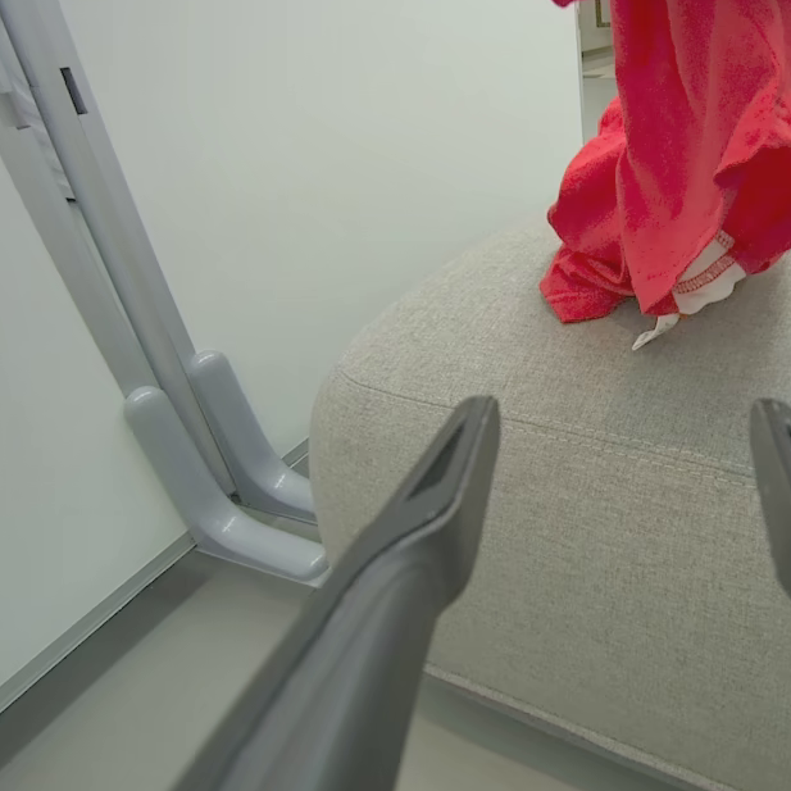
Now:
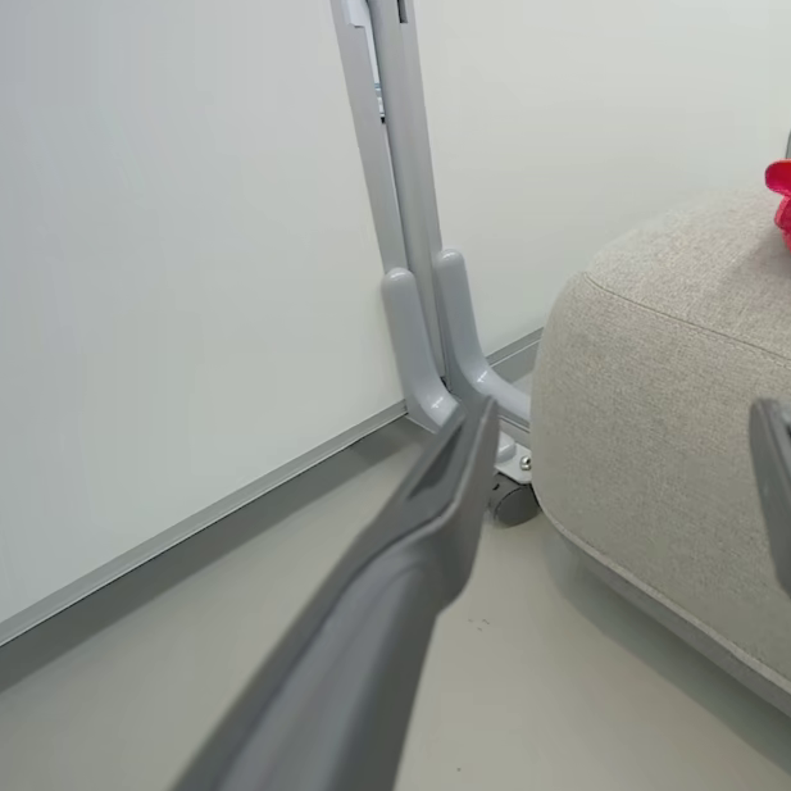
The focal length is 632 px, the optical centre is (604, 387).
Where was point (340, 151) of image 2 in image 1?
[31, 271]
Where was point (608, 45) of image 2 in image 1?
[351, 98]
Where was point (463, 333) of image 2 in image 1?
[245, 440]
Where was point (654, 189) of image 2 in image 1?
[442, 235]
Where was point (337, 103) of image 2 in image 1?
[14, 216]
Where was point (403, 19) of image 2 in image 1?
[81, 110]
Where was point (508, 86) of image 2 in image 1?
[238, 159]
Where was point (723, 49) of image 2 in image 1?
[484, 84]
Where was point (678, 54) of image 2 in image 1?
[435, 96]
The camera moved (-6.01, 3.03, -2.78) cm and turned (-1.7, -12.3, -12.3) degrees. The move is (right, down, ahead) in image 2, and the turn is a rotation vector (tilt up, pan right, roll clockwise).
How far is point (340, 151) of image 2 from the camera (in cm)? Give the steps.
Same point in image 1: (31, 271)
Lens distortion: too large to triangulate
Depth by eye ≈ 56.8 cm
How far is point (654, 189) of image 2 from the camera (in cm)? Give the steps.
Same point in image 1: (442, 235)
Lens distortion: small
With the camera's turn undone = (442, 235) rotated by (1.7, 12.3, 12.3) degrees = (616, 203)
Parallax in x = 616 - 654 = -38 px
Pixels from centre = 616 - 604 = 12 px
Depth = (focal length × move right - pixels from centre × move ahead) / parallax = (632 × (-6.01) - 12 × (-2.78)) / (-38) = (-3798.32 - (-33.36)) / (-38) = -3764.96 / (-38) = 99.1 cm
